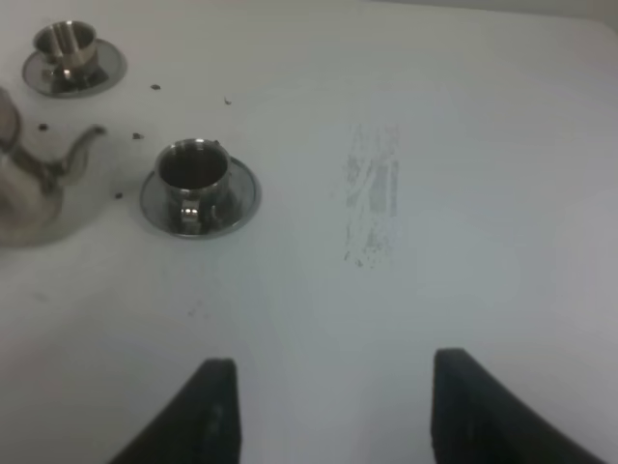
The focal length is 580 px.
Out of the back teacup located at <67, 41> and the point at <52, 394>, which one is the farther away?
The back teacup located at <67, 41>.

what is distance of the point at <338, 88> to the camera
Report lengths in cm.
57.0 cm.

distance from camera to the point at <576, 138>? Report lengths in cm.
52.8 cm.

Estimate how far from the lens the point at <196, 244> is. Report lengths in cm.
44.3 cm.

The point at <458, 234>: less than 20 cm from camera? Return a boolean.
False

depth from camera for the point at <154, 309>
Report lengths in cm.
40.5 cm.

